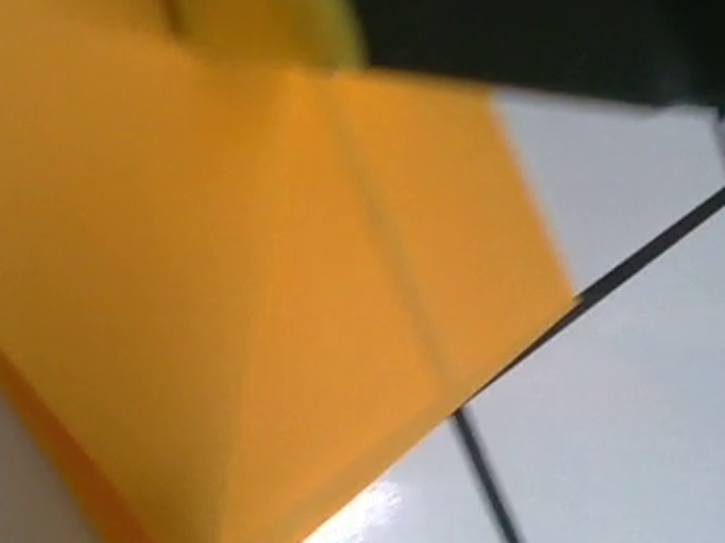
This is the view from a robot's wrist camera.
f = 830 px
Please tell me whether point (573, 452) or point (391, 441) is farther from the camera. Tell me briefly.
Point (573, 452), by depth.
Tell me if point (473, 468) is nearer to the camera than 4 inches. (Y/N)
N
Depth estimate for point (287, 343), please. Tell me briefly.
I'd say 5.0 inches.
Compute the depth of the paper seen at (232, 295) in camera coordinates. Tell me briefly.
Close to 4.9 inches.
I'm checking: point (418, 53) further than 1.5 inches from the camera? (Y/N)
Y
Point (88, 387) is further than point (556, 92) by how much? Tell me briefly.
That's about 0.8 inches.
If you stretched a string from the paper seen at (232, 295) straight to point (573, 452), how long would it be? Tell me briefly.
~3.1 inches
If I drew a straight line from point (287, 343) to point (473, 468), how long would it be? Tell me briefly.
Roughly 1.7 inches in a straight line.
